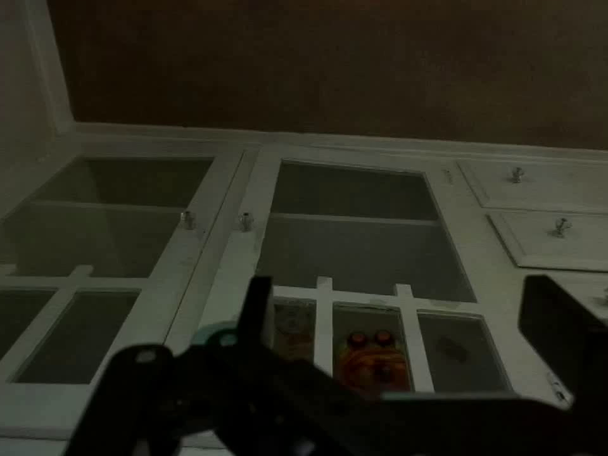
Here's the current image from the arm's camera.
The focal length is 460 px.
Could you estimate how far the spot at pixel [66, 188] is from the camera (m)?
approx. 1.064 m

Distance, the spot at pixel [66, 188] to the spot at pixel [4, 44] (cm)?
approx. 33.9 cm

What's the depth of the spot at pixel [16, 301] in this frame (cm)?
approx. 71.8 cm

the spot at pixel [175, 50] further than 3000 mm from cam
no

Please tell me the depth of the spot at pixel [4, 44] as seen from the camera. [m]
approx. 1.041 m

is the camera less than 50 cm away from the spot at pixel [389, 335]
no

